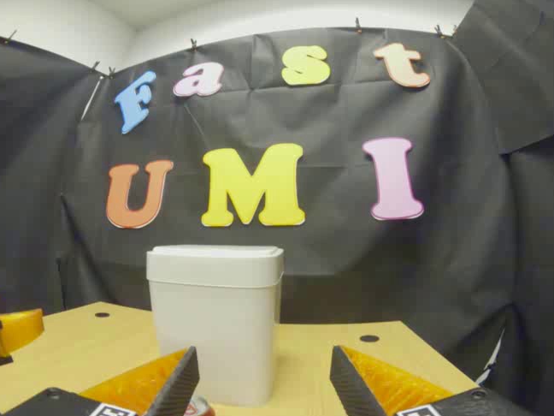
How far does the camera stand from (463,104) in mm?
731

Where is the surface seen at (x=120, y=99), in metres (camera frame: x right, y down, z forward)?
(-0.756, -0.629, 1.091)

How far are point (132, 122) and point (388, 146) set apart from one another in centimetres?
103.5

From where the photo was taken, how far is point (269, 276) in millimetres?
354

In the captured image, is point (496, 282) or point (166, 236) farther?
point (166, 236)

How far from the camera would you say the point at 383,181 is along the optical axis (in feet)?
2.546

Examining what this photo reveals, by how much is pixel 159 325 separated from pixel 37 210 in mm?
996

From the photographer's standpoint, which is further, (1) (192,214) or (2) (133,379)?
(1) (192,214)

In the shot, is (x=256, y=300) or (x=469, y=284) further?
(x=469, y=284)

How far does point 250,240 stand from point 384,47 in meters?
0.997

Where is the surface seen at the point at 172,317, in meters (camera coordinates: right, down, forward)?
(-0.153, 0.177, 0.347)

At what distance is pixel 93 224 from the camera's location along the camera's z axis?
3.105 ft

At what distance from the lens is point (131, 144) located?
1.018 m

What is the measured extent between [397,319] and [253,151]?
78.1cm

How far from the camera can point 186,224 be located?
0.904m

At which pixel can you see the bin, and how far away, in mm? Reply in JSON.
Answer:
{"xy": [219, 317], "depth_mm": 339}

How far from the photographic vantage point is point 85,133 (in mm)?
1049

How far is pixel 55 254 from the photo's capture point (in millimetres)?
898
